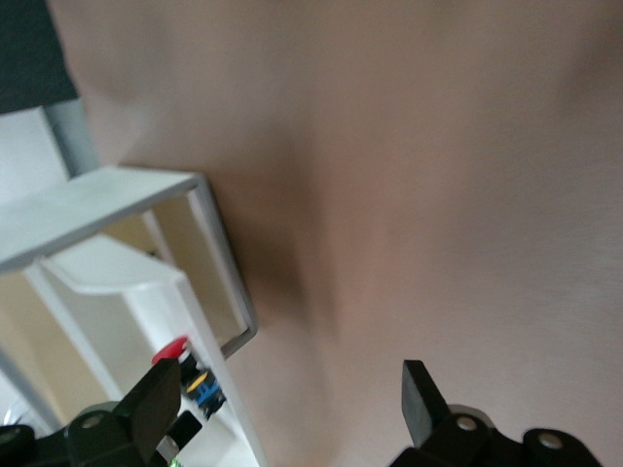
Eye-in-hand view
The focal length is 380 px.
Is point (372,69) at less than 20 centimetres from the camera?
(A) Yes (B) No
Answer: B
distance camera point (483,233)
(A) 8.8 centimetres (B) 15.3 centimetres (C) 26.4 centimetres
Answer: C
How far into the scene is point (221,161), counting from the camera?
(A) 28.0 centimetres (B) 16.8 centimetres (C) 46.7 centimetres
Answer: C
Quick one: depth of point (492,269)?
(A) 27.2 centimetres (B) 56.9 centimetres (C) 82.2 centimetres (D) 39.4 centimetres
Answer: A
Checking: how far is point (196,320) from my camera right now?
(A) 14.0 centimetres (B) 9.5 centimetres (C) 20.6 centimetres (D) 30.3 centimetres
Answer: D
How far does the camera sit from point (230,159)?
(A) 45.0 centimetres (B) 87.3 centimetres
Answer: A
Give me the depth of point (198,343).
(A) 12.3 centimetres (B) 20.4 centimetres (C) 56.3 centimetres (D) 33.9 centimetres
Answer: D
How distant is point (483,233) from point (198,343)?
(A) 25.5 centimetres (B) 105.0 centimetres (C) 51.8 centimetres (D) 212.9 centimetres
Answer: A
